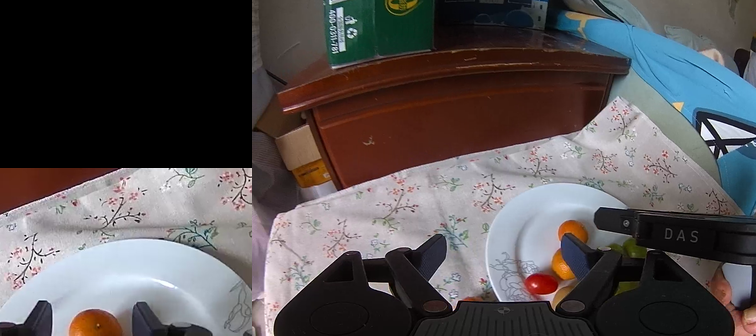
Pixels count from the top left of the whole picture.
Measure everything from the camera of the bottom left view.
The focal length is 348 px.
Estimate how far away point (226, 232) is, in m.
0.247
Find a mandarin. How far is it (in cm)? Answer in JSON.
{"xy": [96, 332], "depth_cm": 20.7}
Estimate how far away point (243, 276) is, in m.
0.222
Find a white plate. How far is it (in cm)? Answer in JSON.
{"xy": [126, 279], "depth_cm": 25.4}
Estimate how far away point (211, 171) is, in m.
0.292
